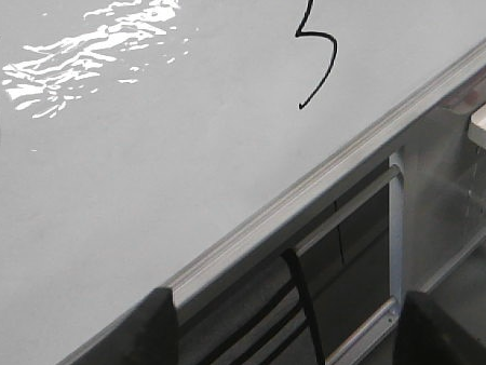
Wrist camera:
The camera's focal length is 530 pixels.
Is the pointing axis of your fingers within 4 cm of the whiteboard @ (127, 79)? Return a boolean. false
